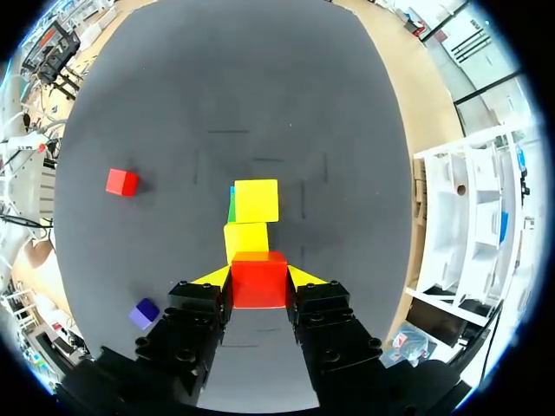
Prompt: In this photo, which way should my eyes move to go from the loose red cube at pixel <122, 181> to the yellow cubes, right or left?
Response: right

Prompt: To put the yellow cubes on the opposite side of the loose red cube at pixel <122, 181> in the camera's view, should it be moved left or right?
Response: left

